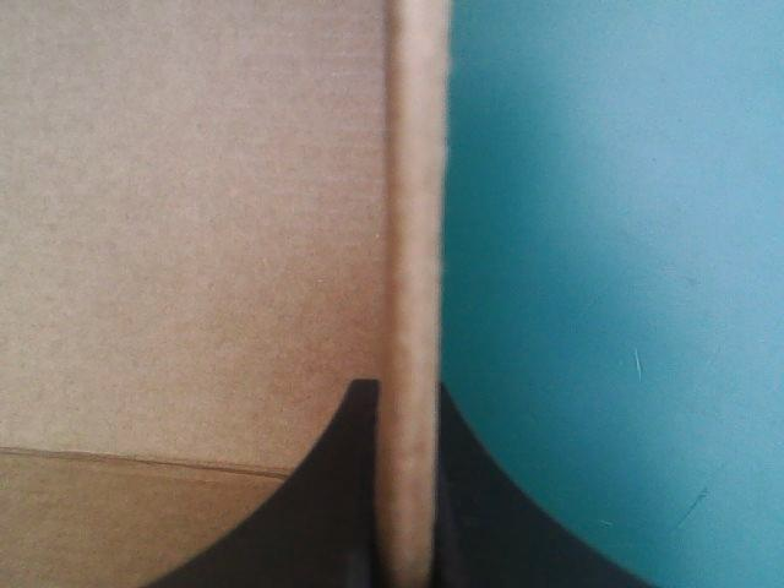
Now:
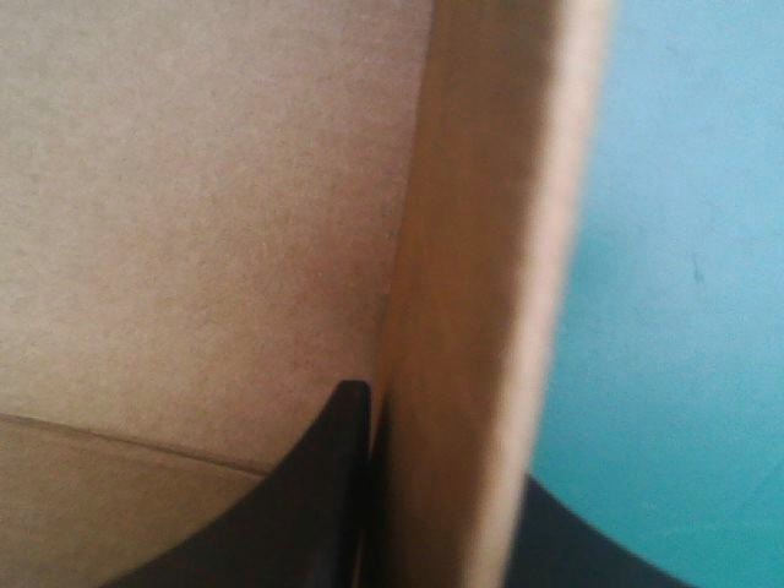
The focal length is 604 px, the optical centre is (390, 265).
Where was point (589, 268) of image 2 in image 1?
[574, 352]
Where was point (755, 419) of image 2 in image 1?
[679, 471]
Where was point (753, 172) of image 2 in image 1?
[673, 309]
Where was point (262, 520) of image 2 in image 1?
on the gripper
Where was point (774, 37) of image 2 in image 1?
[683, 235]
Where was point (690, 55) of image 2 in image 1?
[634, 240]
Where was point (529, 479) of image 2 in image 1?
on the gripper
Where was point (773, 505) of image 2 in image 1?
[695, 540]
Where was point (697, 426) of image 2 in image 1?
[640, 470]
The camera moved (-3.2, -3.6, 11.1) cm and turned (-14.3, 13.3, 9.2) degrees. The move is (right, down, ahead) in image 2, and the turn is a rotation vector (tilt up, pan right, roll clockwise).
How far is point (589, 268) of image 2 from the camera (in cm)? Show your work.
Match in image 1: (574, 352)
Lens distortion: small
With the camera's turn undone = (574, 352) rotated by (14.3, -13.3, -9.2) degrees = (427, 182)
Parallax in x = 427 − 589 = -162 px
Pixels from centre = 427 − 390 = 37 px
Depth = (focal length × move right − pixels from centre × move ahead) / parallax = (604 × (-3.2) − 37 × 11.1) / (-162) = (-1932.8 − 410.7) / (-162) = -2343.5 / (-162) = 14.5 cm
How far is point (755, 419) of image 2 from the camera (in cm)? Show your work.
Match in image 1: (679, 471)
Lens distortion: small
With the camera's turn undone = (679, 471) rotated by (14.3, -13.3, -9.2) degrees = (527, 272)
Parallax in x = 527 − 755 = -228 px
Pixels from centre = 527 − 390 = 137 px
Depth = (focal length × move right − pixels from centre × move ahead) / parallax = (604 × (-3.2) − 137 × 11.1) / (-228) = (-1932.8 − 1520.7) / (-228) = -3453.5 / (-228) = 15.1 cm
